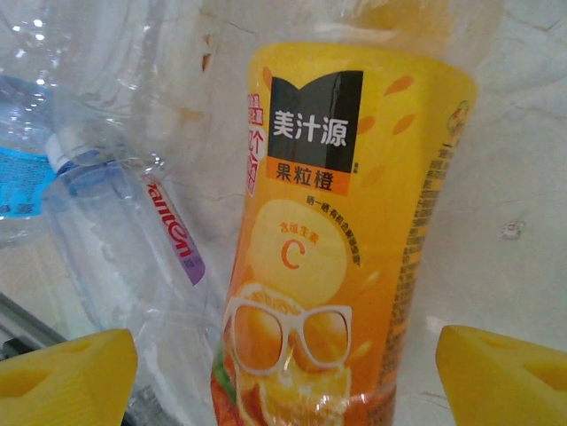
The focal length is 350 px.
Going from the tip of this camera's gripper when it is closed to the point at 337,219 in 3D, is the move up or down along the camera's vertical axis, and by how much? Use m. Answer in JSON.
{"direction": "up", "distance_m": 0.034}

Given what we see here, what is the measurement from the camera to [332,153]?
0.077 m

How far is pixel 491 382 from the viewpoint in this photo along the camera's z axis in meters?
0.070

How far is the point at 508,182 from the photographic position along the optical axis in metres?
0.112

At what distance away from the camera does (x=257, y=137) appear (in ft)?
0.297

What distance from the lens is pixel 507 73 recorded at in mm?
108

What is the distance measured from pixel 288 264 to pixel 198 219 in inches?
4.17

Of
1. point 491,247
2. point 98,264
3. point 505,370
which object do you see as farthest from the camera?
point 98,264

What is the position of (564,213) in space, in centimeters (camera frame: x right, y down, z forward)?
(8.7, 0.0, 10.6)

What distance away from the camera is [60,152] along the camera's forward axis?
0.164 meters

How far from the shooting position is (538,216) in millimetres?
109

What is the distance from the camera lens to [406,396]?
0.139 meters

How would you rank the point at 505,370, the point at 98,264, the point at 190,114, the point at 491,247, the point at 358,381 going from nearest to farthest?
the point at 505,370
the point at 358,381
the point at 491,247
the point at 98,264
the point at 190,114

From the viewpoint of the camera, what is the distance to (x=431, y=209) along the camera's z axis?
0.085 meters

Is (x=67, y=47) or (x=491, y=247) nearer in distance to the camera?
(x=491, y=247)

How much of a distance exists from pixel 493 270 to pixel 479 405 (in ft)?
0.186

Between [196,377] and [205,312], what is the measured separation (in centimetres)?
2.7

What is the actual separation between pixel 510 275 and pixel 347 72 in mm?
91

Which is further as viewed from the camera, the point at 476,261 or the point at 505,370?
the point at 476,261

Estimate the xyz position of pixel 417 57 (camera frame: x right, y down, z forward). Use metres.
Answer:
(0.028, -0.032, 0.070)

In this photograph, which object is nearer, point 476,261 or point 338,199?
point 338,199

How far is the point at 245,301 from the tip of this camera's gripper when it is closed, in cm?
1.6

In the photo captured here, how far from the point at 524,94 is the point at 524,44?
0.015 meters

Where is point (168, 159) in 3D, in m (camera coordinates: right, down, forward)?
(-0.059, -0.029, 0.185)

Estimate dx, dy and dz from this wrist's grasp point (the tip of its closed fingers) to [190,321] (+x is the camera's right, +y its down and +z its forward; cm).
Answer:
(-4.0, 1.1, 5.8)

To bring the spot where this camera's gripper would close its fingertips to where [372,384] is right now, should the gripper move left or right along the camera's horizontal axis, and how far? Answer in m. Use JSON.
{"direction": "right", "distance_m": 0.023}

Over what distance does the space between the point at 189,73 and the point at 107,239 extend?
8.9 centimetres
